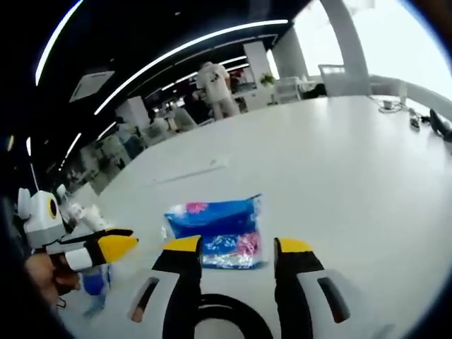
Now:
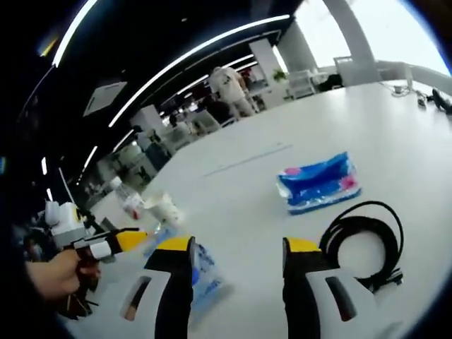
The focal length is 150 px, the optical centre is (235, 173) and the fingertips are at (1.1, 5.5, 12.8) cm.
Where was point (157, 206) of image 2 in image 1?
[86, 217]
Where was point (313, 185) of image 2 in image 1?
[209, 235]
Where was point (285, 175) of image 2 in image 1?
[176, 216]
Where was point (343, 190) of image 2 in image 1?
[240, 254]
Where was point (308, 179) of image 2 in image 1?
[200, 227]
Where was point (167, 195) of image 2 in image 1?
[95, 207]
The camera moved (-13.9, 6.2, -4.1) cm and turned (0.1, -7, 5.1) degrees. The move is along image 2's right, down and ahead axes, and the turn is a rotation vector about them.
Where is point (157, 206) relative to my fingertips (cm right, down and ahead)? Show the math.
Match in image 1: (86, 217)
Lens distortion: too large to triangulate
Estimated depth ≈ 28.0 cm
Right of the camera ≈ -16.3 cm
Down from the camera ≈ 7.1 cm
From the fingertips = (right, down, depth) - fingertips = (-16.3, 7.1, 28.0) - (1.1, 5.5, 12.8) = (-17.4, 1.6, 15.2) cm
Between the fingers? no
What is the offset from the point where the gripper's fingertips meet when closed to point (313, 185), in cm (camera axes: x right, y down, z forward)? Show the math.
Match in image 1: (209, 235)
Lens distortion: too large to triangulate
Estimated depth ≈ 22.7 cm
Right of the camera ≈ 13.2 cm
Down from the camera ≈ 2.1 cm
From the fingertips = (right, down, depth) - fingertips = (13.2, 2.1, 22.7) - (1.1, 5.5, 12.8) = (12.1, -3.4, 9.9) cm
Between the fingers? no
